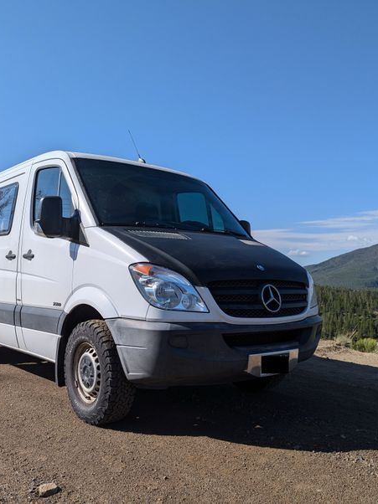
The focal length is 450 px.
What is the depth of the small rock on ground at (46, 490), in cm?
266.4
